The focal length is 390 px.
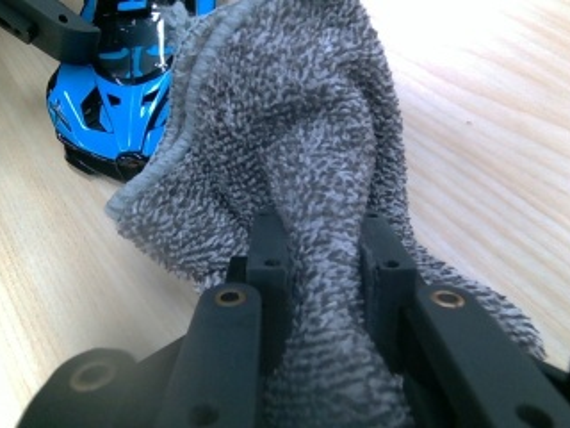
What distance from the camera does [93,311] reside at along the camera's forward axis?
130 millimetres

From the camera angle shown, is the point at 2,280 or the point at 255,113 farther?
the point at 2,280

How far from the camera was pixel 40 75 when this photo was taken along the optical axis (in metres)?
0.187

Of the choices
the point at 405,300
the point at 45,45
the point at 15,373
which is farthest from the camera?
the point at 45,45

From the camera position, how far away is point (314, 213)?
0.248ft

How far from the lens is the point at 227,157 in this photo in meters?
0.092

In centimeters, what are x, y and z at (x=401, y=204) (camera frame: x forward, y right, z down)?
(10.1, 3.0, -0.3)

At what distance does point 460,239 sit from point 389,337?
0.257 feet

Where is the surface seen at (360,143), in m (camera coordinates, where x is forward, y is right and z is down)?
(0.080, 0.016, -0.015)

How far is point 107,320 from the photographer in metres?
0.128

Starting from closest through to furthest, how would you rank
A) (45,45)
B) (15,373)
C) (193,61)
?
(193,61) < (15,373) < (45,45)

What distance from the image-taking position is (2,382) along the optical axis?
4.74 inches

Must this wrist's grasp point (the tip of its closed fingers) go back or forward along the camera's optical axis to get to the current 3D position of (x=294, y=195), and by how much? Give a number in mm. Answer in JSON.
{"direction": "back", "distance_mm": 34}

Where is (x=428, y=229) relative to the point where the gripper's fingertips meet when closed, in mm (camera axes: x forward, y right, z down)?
(25, 43, -1)

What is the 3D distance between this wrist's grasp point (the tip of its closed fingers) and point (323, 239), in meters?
0.039

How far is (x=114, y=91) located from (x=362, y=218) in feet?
0.377

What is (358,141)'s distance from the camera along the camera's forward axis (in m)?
0.080

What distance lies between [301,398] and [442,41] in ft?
0.581

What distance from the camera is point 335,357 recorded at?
66mm

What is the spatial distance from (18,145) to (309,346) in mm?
164

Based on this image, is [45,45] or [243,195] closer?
[243,195]

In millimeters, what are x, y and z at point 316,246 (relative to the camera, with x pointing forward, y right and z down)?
(74, 6, 6)

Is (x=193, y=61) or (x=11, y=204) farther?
(x=11, y=204)

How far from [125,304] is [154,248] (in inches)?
1.69

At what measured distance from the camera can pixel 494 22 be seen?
0.187 meters

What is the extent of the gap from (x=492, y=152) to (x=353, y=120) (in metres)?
0.099

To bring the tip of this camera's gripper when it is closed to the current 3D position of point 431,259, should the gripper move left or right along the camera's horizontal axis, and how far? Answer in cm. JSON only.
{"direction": "right", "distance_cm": 3.0}
